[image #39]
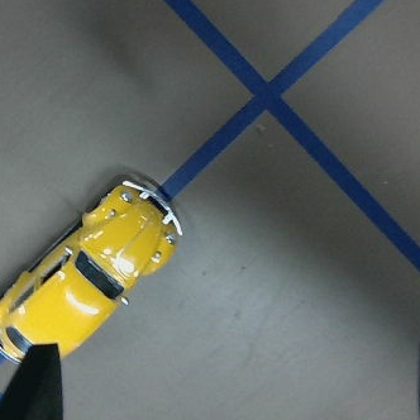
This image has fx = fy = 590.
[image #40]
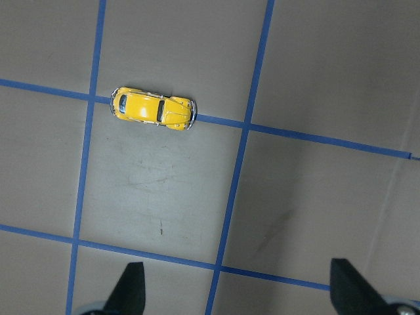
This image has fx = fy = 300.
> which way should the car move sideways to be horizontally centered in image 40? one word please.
Right.
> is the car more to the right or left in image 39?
Left.
